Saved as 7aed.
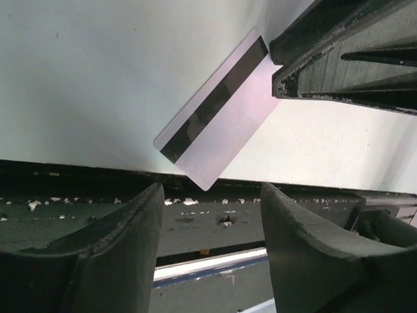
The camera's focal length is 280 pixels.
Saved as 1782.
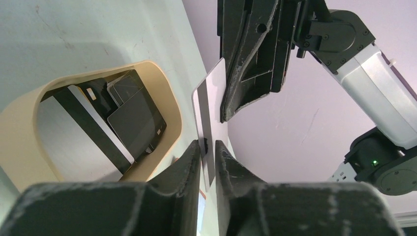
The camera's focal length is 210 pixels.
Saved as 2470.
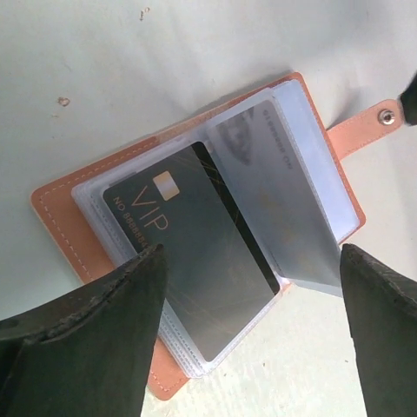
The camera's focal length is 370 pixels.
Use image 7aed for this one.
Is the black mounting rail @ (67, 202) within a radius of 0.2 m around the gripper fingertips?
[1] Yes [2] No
1
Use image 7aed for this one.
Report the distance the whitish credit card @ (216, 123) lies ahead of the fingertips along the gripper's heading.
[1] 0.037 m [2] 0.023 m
1
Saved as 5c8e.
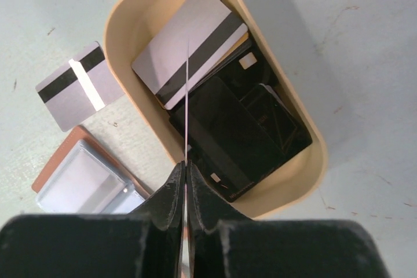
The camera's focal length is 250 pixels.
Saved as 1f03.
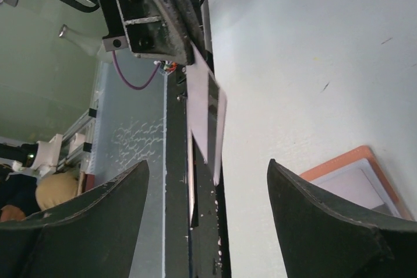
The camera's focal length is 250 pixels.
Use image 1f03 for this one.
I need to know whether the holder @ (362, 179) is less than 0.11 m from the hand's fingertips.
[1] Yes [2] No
2
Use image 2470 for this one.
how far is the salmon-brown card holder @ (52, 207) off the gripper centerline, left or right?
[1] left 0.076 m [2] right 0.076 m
1
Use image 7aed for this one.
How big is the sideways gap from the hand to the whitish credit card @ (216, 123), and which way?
right 0.003 m
